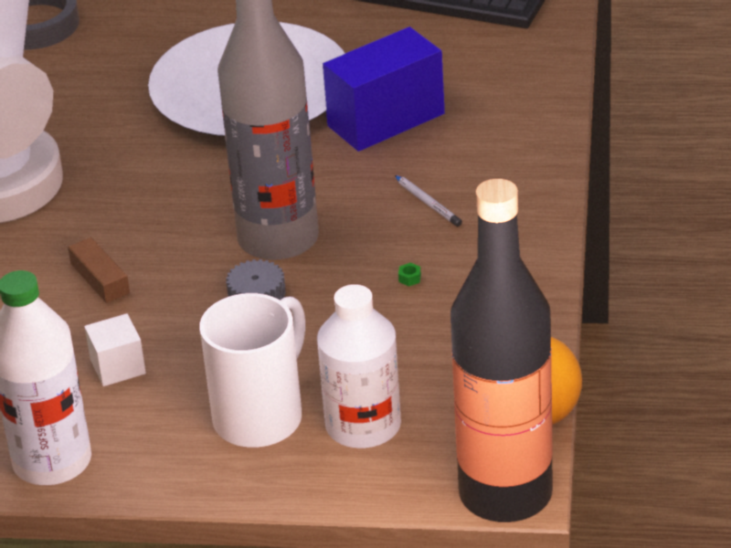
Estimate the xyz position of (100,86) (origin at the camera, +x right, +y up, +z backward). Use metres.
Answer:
(-0.269, 0.190, -2.399)

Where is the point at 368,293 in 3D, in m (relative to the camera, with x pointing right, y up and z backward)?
(0.003, -0.016, -1.901)

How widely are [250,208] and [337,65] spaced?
21.1 cm

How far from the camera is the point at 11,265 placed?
7.146ft

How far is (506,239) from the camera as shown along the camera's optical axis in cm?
173.4

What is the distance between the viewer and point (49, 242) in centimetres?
220.1

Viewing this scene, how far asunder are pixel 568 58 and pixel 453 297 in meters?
0.391

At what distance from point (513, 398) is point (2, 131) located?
2.054 feet

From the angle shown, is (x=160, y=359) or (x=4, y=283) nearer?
(x=4, y=283)

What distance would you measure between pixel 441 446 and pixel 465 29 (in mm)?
626

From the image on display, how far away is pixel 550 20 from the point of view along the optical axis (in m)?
2.445

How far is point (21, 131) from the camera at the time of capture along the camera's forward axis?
2193 mm

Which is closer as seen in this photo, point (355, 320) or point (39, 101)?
point (355, 320)

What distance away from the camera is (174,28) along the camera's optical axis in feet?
8.118

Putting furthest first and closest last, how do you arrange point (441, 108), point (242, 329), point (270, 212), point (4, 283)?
point (441, 108)
point (270, 212)
point (242, 329)
point (4, 283)

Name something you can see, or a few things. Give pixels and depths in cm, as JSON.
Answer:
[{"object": "block", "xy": [115, 350], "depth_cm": 202.1}, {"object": "nut", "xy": [409, 274], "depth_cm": 213.3}]

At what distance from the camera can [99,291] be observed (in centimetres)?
213.0

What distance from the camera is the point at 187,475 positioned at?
6.384 ft
